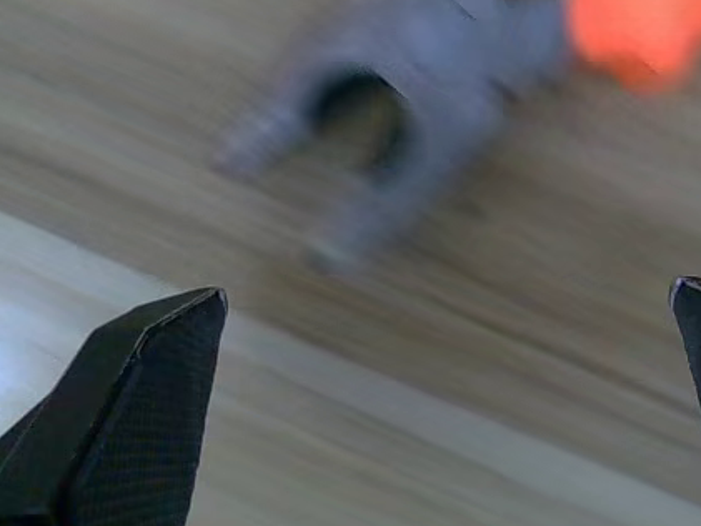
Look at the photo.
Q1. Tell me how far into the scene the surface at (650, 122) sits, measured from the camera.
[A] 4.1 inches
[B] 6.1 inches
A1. [A]

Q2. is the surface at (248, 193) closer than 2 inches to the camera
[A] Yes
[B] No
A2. [B]

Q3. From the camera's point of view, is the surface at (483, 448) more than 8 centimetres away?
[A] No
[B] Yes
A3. [B]

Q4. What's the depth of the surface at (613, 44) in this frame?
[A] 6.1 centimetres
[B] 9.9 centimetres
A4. [B]

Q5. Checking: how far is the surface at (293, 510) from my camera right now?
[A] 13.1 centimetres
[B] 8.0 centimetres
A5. [A]

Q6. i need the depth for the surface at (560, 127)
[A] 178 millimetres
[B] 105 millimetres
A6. [B]

